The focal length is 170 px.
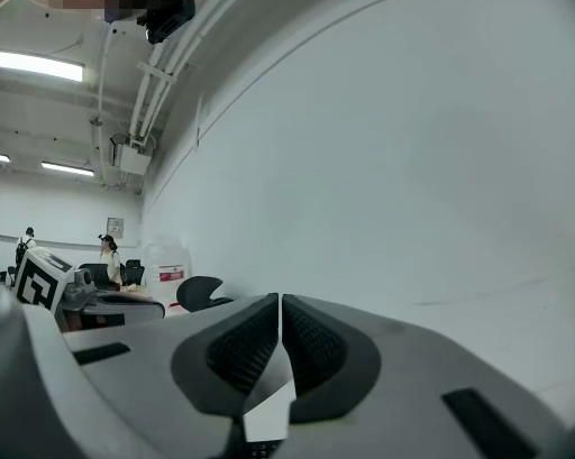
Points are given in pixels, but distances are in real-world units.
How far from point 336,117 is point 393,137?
7.35 inches

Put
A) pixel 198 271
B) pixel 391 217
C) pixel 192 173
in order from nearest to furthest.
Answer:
1. pixel 391 217
2. pixel 198 271
3. pixel 192 173

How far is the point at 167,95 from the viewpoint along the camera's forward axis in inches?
71.66

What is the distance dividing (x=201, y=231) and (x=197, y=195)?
0.888 ft

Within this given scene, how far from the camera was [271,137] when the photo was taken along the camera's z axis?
616 mm

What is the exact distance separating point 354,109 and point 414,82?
18.5 cm

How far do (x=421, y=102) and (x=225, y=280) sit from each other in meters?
1.00

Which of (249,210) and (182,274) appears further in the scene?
(182,274)

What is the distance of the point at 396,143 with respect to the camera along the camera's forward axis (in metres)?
0.34

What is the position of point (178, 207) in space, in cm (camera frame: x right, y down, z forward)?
(-100.8, -19.6, 138.3)

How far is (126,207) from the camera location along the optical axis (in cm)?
379.4

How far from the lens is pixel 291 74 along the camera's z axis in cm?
54.8

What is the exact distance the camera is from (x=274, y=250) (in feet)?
1.96

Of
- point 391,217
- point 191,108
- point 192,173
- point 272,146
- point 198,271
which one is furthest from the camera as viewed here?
point 191,108

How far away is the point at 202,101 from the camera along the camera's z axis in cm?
122.6

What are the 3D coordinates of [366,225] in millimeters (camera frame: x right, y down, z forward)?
(195, -9, 399)

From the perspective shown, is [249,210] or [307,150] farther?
[249,210]

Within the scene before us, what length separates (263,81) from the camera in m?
0.66

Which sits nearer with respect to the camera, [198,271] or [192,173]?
[198,271]

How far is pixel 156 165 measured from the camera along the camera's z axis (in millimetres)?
2601

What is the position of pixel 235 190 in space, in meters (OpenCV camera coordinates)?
(-0.247, -0.185, 0.765)

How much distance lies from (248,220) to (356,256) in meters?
0.45

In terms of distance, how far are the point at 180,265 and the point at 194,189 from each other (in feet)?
1.83
